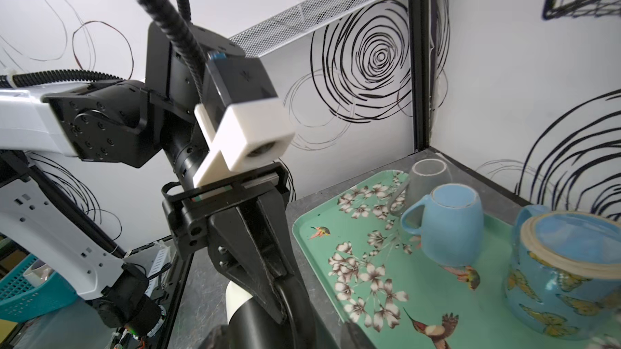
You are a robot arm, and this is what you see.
Q: With the camera held level facing north, which way from centre lies the butterfly mug @ column 540, row 291, east or west?
A: east
Q: If the gripper moved a little to the left in this view, would it get closer to the light blue mug @ column 451, row 231?
A: no
